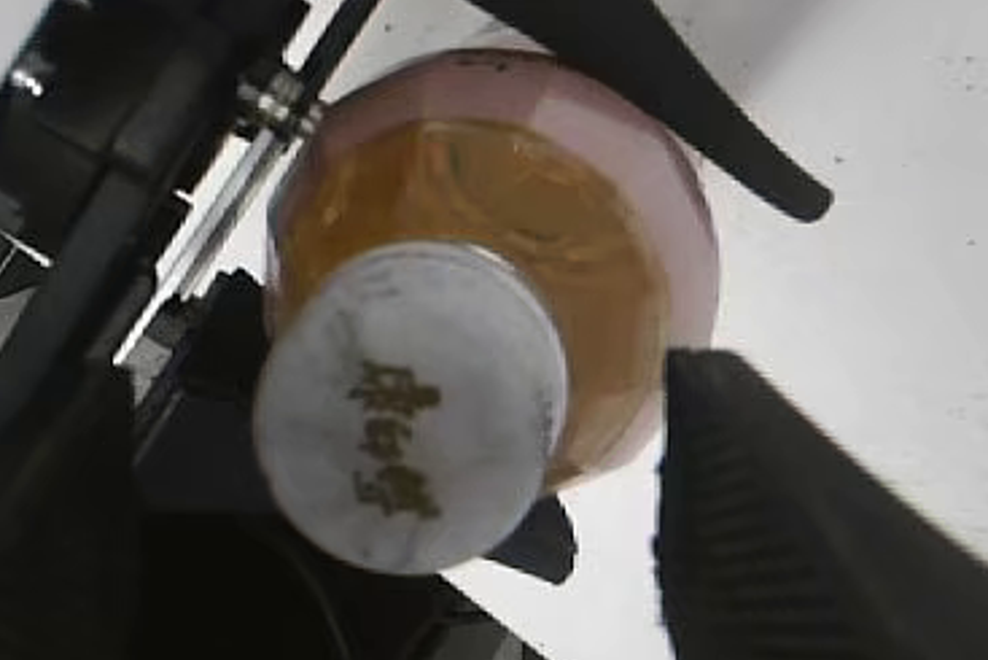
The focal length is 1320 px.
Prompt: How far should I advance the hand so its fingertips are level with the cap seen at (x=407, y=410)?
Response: 0.8 centimetres

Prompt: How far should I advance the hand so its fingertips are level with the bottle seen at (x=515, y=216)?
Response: 4.7 centimetres

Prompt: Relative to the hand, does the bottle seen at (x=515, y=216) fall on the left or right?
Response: right

